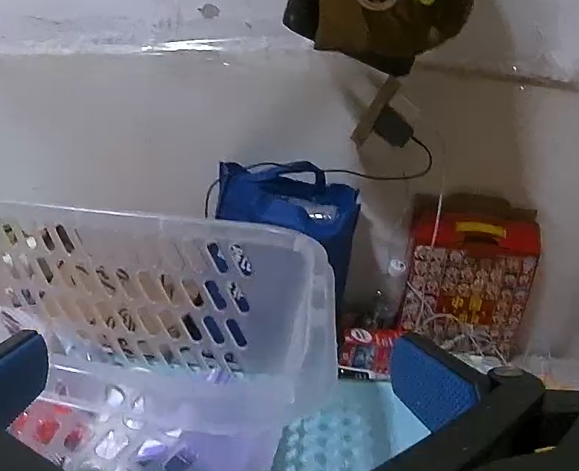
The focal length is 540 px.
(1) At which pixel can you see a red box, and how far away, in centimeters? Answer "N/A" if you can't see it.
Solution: (473, 276), 100.2 cm
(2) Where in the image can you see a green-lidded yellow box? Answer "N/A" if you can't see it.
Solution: N/A
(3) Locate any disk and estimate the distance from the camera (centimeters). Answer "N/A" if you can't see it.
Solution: N/A
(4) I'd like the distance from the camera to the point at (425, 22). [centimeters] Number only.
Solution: 70.4
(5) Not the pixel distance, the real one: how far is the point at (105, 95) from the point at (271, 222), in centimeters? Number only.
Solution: 42.4
